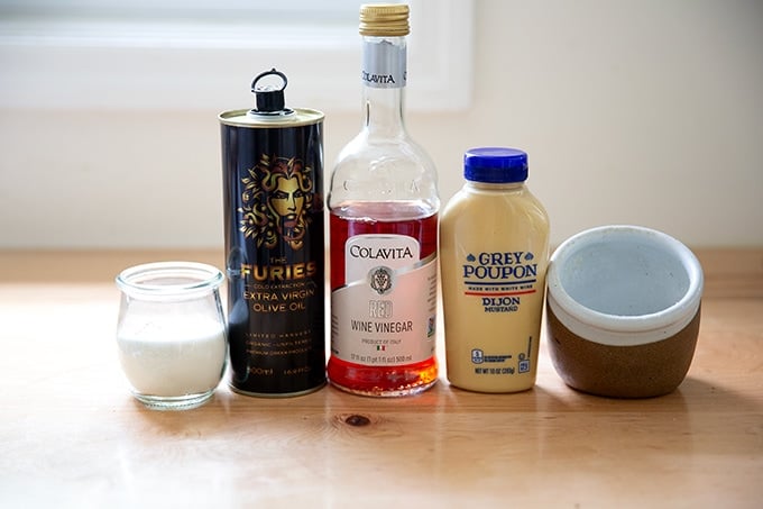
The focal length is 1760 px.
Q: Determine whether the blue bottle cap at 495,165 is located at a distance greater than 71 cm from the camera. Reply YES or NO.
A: YES
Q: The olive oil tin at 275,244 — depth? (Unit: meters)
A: 1.077
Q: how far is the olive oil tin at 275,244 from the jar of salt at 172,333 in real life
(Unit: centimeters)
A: 8.3
